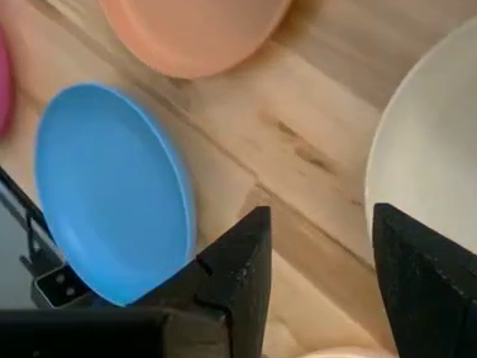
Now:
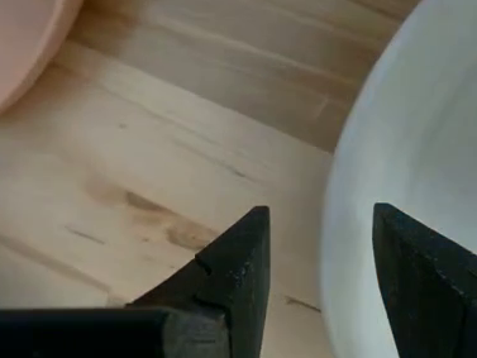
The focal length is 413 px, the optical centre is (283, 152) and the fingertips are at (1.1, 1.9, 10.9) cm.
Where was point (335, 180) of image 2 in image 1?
[378, 139]
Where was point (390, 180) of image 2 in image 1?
[414, 149]
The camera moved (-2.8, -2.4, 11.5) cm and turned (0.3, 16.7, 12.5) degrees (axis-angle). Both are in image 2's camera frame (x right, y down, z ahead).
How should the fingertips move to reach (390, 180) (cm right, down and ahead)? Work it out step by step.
Match in image 1: (414, 149)
Lens distortion: small
Corrected for the turn = (414, 149) rotated by (-0.3, -16.7, -12.5) degrees = (287, 137)
Disparity in x = 287 - 390 = -103 px
Pixels from centre = 287 - 283 = 4 px
Depth = (focal length · move right - pixels from centre · move ahead) / disparity = (413 · (-2.8) - 4 · 11.5) / (-103) = (-1156.4 - 46) / (-103) = -1202.4 / (-103) = 11.7 cm
Right of the camera = (x - centre x) · depth / focal length = (390 - 283) · 11.7 / 413 = 3.0 cm
Down from the camera = (y - centre y) · depth / focal length = (180 - 152) · 11.7 / 413 = 0.8 cm
From the fingertips = (right, down, depth) - fingertips = (3.0, 0.8, 11.7) - (1.1, 1.9, 10.9) = (1.9, -1.1, 0.8) cm
Would the fingertips close on that exact spot? maybe
